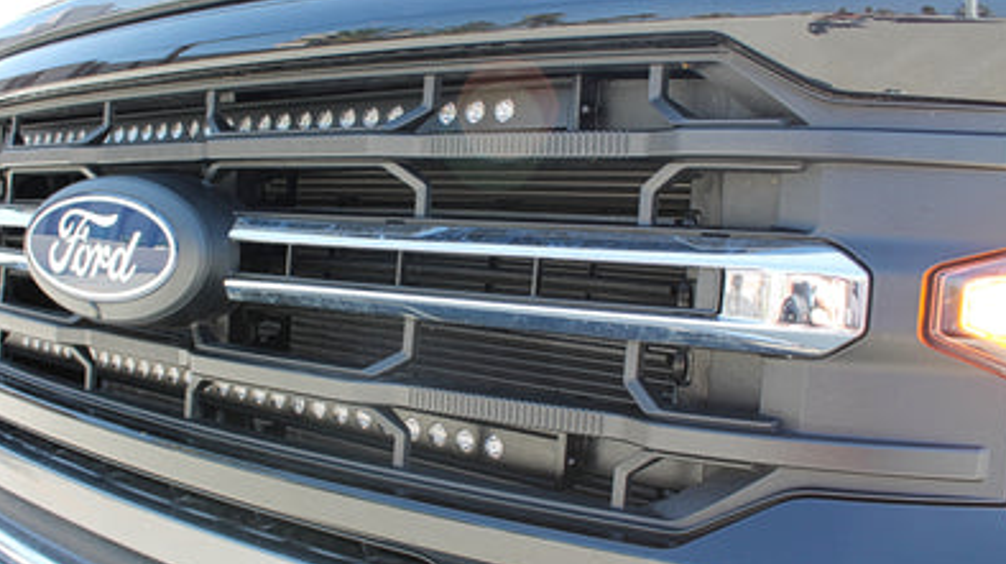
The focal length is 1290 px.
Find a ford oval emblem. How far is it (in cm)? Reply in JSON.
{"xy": [134, 248], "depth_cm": 132.7}
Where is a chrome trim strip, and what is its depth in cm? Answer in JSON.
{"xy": [552, 320], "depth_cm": 107.1}
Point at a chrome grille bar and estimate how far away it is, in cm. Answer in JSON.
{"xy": [721, 266], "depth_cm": 98.8}
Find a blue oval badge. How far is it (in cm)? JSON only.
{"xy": [100, 248], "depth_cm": 135.6}
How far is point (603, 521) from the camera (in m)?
1.05
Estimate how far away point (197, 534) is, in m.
1.26
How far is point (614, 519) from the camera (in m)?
1.05
